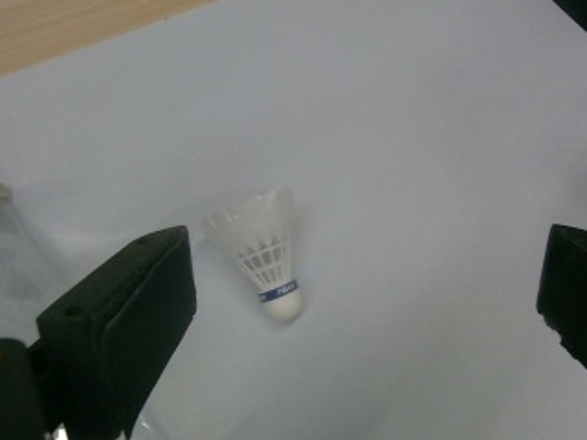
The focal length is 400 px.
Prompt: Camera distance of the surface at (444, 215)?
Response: It's 31.4 cm away.

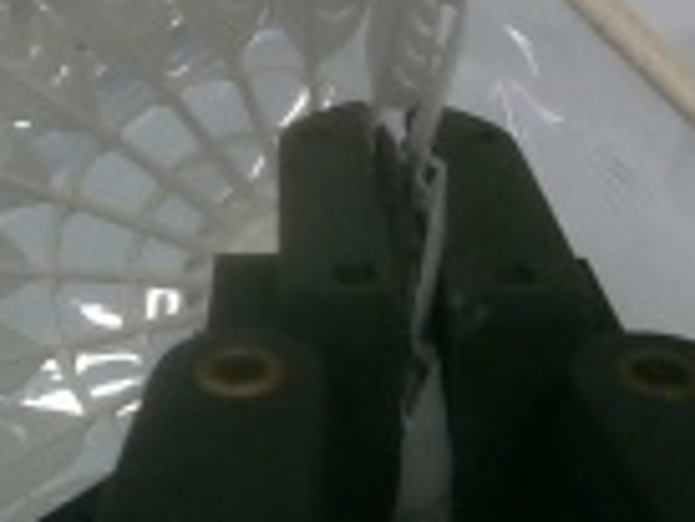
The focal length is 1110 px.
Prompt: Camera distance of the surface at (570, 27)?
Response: It's 35.0 cm away.

